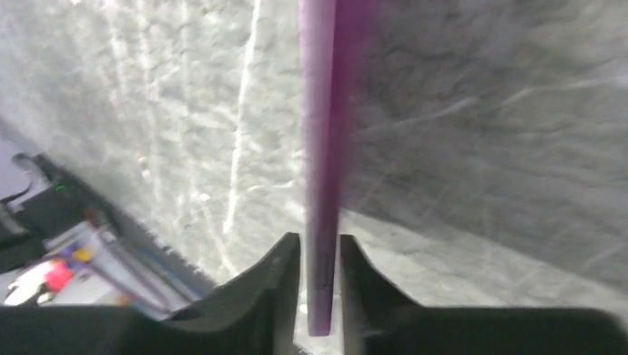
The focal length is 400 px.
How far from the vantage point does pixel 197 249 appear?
14.35 inches

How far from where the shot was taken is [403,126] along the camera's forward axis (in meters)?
0.133

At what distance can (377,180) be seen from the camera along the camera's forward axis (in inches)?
6.18

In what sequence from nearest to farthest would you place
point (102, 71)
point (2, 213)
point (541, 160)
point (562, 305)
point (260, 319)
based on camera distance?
point (260, 319) < point (541, 160) < point (562, 305) < point (102, 71) < point (2, 213)

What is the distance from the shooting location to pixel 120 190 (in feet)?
1.411

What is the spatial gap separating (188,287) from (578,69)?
447mm

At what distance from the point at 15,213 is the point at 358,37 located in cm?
55.5

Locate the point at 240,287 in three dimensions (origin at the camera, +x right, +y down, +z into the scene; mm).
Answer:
(-17, 26, 92)

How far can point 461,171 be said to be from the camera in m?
0.127

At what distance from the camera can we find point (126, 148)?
0.336 metres

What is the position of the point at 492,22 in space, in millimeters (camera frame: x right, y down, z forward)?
(45, -39, 98)

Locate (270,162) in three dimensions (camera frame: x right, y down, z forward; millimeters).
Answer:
(-22, -7, 202)

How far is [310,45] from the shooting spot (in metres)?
0.142

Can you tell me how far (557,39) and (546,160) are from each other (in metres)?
0.033

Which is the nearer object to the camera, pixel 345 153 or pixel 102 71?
pixel 345 153

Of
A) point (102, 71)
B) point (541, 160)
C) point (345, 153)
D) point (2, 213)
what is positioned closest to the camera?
point (541, 160)

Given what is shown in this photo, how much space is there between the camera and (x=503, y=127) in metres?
0.110

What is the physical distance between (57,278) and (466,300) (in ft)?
5.186

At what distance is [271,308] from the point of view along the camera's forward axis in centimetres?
8.1

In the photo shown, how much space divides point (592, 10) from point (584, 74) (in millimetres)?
14

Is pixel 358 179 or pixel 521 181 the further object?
pixel 358 179

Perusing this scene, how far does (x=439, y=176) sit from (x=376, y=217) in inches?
1.67

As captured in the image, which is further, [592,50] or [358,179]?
[358,179]
